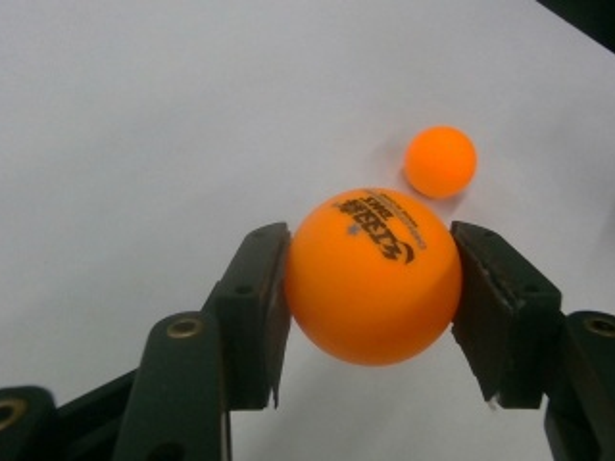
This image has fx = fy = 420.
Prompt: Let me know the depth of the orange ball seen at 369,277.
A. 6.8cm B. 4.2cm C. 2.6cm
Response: A.

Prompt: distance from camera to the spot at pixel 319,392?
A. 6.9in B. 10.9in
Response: A.

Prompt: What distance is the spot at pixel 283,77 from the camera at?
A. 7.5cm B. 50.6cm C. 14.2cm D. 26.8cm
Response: D.

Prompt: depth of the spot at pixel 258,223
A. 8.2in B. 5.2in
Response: A.

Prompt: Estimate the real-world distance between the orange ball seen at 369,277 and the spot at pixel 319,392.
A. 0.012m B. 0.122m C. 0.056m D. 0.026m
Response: B.

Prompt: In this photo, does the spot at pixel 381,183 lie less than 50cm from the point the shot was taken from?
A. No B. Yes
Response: B.

